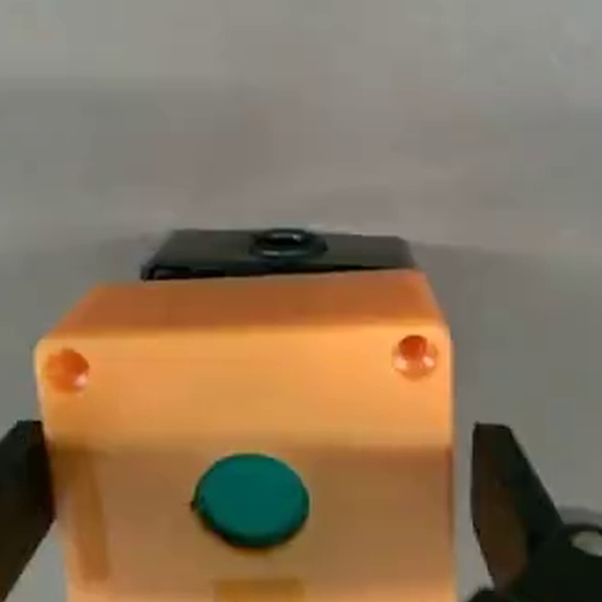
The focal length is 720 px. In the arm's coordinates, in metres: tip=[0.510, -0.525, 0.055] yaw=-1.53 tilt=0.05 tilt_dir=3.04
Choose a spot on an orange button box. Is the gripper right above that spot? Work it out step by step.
Orange button box: pixel (250, 460)
Going straight down, the gripper lands at: (268, 434)
Offset right in the picture ≈ -0.002 m
Offset up in the picture ≈ 0.007 m (as if seen from straight overhead; perspective puts the point's pixel below the landing spot)
Picture right, in the arm's axes = (cos(yaw), sin(yaw)) = (cos(-1.53), sin(-1.53)) = (0.041, -0.999)
Picture up, in the arm's axes = (-sin(yaw), cos(yaw)) = (0.999, 0.041)
Move = offset right · picture right + offset up · picture up = -0.002 · (0.041, -0.999) + 0.007 · (0.999, 0.041) = (0.007, 0.002) m
New position = tip + move = (0.510, -0.525) + (0.007, 0.002) = (0.517, -0.523) m
Distance to move = √(0.007² + 0.002²) = 0.007 m
Lined up (within 0.02 m)? 0.007 < 0.02, so yes
